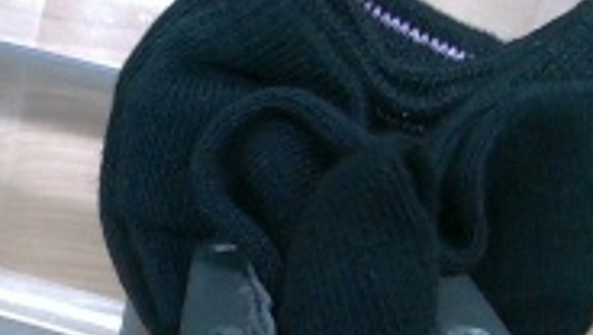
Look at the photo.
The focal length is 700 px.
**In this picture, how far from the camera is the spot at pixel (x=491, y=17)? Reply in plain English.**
15.6 centimeters.

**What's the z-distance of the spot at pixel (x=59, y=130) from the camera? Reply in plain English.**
Its depth is about 16.2 centimeters.

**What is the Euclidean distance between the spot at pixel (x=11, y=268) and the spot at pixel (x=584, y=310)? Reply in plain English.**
roughly 12.6 centimeters

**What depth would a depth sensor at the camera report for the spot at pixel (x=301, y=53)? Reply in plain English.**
That's 9.4 centimeters.

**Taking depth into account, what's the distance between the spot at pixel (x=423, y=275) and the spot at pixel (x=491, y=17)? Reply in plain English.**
My estimate is 9.3 centimeters.

